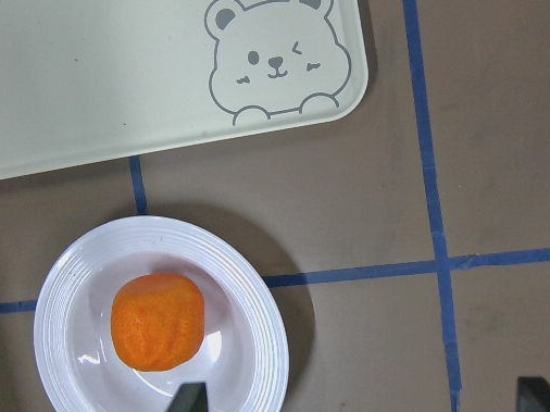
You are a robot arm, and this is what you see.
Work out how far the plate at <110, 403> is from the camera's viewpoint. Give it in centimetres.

44.3 centimetres, roughly.

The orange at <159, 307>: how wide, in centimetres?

Something like 6.8 centimetres.

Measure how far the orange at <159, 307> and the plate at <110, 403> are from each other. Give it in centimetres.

~13.4 centimetres

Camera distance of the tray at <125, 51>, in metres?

Close to 0.420 metres.

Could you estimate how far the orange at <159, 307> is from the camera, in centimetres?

That's 37.7 centimetres.

